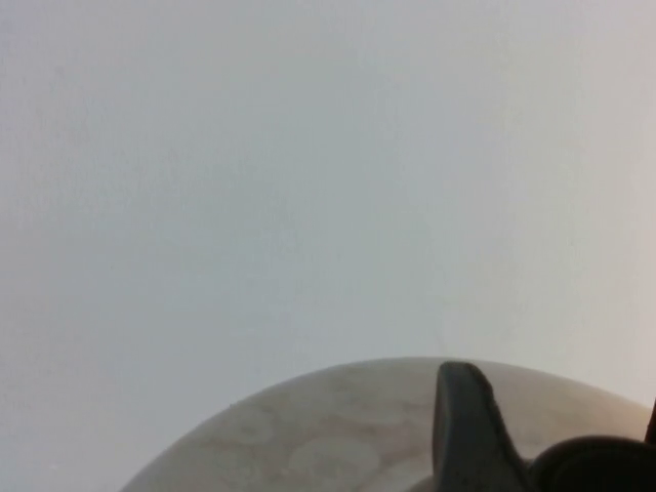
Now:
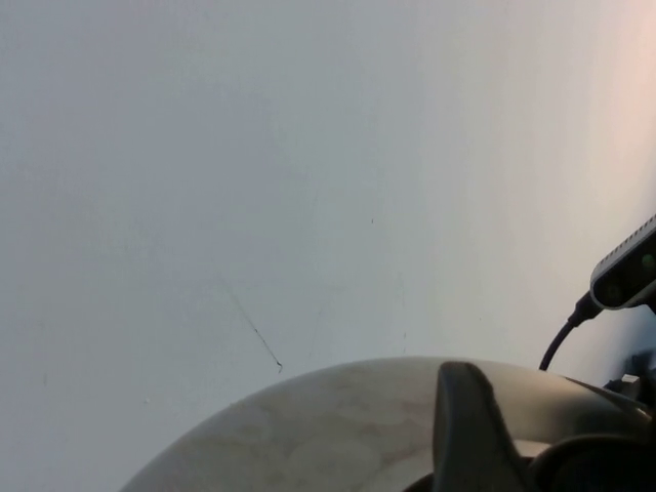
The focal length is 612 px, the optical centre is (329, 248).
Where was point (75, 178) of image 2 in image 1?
[298, 181]
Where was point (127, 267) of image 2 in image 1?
[330, 265]
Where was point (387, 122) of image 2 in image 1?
[595, 141]
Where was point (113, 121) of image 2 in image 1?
[335, 131]
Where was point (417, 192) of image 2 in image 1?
[618, 216]
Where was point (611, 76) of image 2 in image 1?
out of view
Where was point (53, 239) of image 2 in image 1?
[274, 234]
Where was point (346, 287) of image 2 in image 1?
[531, 308]
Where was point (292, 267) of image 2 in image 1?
[479, 281]
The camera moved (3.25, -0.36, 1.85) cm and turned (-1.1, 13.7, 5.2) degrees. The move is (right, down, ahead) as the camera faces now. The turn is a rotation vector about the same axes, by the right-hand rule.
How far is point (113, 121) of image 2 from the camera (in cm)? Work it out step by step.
Match in image 1: (335, 131)
Lens distortion: small
With the camera's turn undone = (335, 131) rotated by (1.1, -13.7, -5.2) degrees = (174, 122)
Shift in x = 174 - 113 = 61 px
Pixels from centre = 174 - 329 = -155 px
Depth = (focal length * move right - pixels from centre * move ahead) / shift = (612 * 3.25 - (-155) * 1.85) / 61 = (1989 - (-286.75)) / 61 = 2275.75 / 61 = 37.3 cm
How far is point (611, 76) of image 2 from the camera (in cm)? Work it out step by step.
Match in image 1: out of view, so can't triangulate
Estimated depth ~ 70.4 cm
